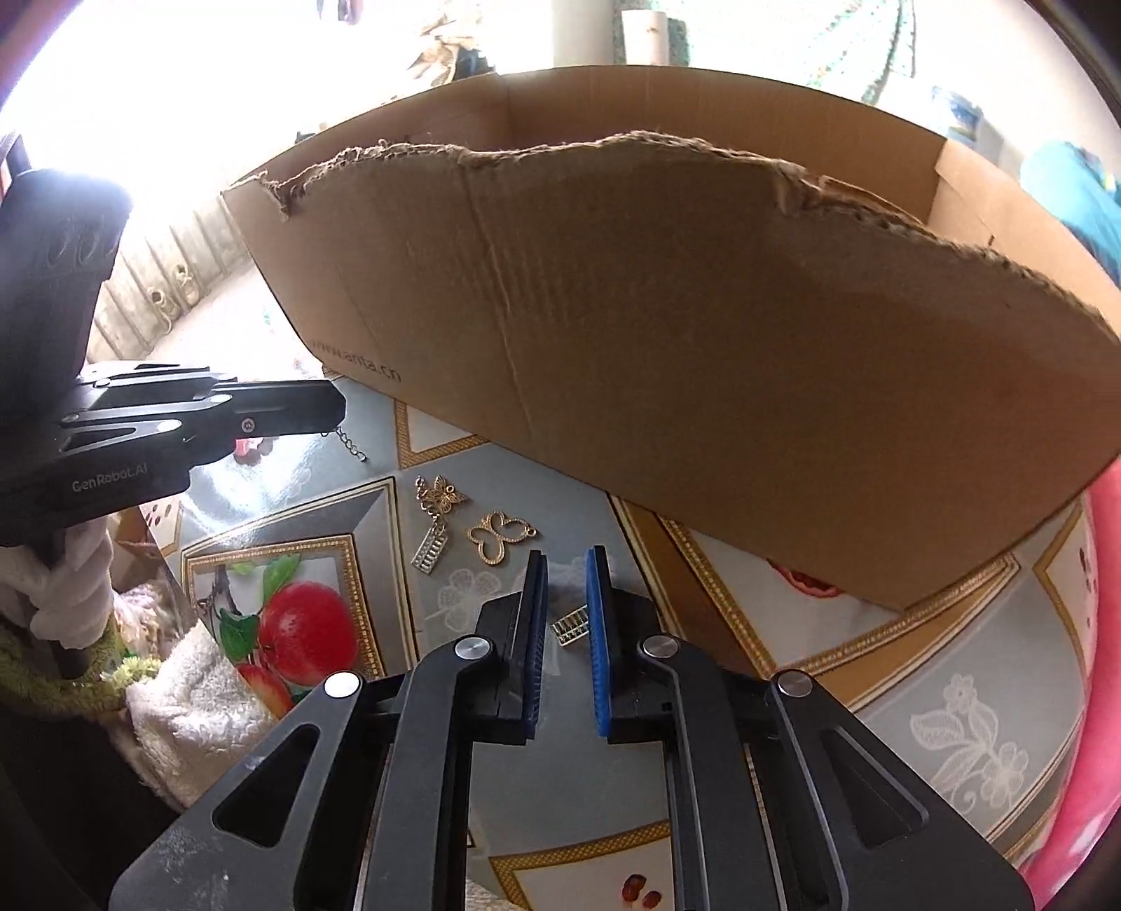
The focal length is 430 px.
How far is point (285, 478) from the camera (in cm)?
14.9
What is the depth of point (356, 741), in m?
0.053
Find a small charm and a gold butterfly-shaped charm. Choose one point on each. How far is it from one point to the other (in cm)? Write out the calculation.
Small charm: pixel (484, 526), depth: about 12.7 cm
Gold butterfly-shaped charm: pixel (438, 497), depth: about 13.4 cm
Offset across the image: about 1.8 cm
Depth offset = 13.4 - 12.7 = 0.7 cm
Total distance = sqrt(offset across the image^2 + depth offset^2) = sqrt(1.8^2 + 0.7^2) = 1.9 cm
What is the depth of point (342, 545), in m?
0.120
